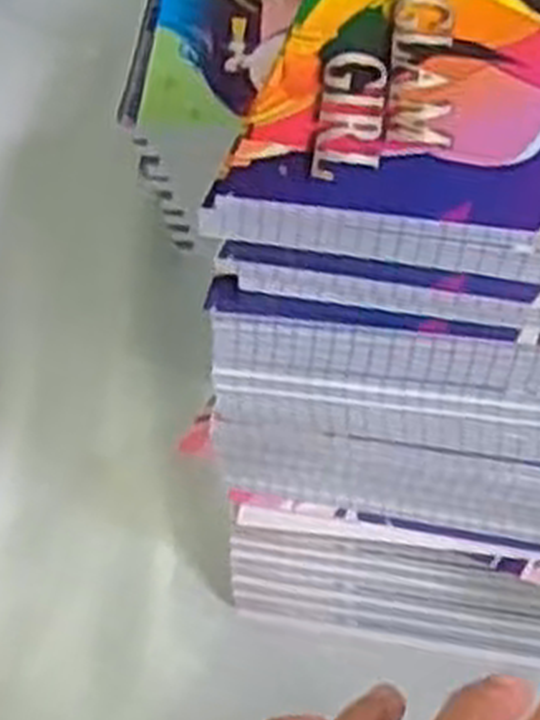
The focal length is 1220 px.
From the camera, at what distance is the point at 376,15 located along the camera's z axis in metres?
0.454

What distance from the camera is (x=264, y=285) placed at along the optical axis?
0.390m

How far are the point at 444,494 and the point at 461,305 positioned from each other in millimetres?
95

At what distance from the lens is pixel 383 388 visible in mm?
408

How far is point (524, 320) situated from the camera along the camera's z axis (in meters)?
0.371

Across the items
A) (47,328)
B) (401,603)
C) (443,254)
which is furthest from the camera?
(47,328)

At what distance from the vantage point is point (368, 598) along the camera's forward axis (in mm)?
490

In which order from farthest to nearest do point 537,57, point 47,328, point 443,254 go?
point 47,328 > point 537,57 > point 443,254

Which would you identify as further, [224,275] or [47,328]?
[47,328]

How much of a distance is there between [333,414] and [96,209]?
30.4 centimetres

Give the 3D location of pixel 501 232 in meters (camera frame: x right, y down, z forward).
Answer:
(0.068, -0.037, 0.366)

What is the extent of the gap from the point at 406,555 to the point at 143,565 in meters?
0.118

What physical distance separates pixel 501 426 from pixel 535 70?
0.122 m

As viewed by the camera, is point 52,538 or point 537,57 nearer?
point 537,57

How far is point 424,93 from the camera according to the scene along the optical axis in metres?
0.418

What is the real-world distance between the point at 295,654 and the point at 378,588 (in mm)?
46

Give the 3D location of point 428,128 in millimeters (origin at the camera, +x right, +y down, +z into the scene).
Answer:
(51, -76, 405)

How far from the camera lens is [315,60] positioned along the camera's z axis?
0.436m

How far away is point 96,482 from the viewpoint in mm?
565

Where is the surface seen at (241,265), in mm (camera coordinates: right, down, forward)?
(-9, -30, 389)

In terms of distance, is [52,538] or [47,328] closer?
[52,538]

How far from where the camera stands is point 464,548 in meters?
0.463

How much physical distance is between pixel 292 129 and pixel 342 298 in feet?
0.204
